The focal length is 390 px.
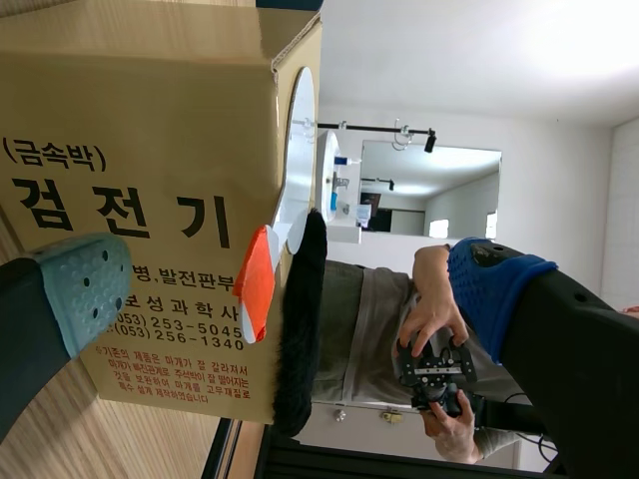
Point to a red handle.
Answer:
(257, 284)

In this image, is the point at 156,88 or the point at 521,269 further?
the point at 156,88

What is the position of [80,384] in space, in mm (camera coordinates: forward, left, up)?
(193, 123, -74)

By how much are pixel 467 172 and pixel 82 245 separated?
2940 mm

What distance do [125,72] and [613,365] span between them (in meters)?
0.124

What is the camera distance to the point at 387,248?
2542 mm

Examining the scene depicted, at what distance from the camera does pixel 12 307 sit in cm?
6.6

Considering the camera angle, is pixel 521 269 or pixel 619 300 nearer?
pixel 521 269

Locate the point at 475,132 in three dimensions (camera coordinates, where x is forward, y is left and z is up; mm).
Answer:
(2451, -947, 662)

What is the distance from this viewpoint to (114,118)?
0.110 meters

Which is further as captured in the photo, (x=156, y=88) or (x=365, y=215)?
(x=365, y=215)

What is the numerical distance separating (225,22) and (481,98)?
2348 mm

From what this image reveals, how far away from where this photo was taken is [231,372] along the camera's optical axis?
0.176m

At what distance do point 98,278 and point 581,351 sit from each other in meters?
0.099

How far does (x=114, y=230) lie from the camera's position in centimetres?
13.5

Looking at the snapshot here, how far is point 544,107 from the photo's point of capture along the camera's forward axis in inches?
86.51

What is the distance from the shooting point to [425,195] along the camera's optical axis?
313.0cm

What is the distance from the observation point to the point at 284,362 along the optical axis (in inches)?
6.53
